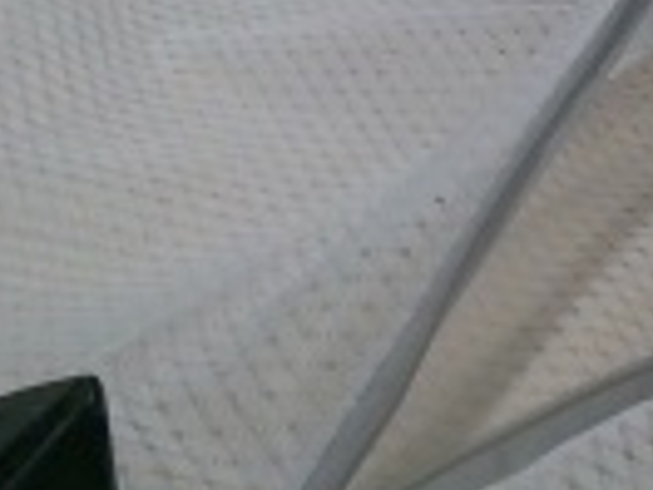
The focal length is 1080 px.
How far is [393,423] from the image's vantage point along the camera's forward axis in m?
0.224

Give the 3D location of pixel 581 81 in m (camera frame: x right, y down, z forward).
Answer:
(0.075, -0.048, 0.314)

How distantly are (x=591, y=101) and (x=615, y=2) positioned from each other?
0.052m

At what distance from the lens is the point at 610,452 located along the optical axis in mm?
211

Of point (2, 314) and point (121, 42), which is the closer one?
point (2, 314)

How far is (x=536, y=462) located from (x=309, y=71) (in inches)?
6.25

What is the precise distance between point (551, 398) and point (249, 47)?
0.159 meters

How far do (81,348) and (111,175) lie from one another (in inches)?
2.44

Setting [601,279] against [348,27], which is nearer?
[601,279]

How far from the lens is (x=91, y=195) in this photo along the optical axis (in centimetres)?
28.5

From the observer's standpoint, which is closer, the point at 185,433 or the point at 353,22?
the point at 185,433

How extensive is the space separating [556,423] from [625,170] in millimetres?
95

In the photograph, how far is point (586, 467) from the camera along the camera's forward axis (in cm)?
20.7

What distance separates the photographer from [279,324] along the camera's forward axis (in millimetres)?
248

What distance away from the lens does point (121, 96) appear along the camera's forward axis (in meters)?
0.317

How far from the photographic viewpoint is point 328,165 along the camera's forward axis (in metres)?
0.294

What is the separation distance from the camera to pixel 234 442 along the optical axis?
22.2cm

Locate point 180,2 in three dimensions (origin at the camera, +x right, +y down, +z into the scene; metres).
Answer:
(-0.043, -0.075, 0.355)

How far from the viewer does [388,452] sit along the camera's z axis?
0.717 ft

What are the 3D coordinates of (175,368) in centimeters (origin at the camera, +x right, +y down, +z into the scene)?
(-3.1, 2.7, 23.8)

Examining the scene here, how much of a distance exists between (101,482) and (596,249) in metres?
0.192
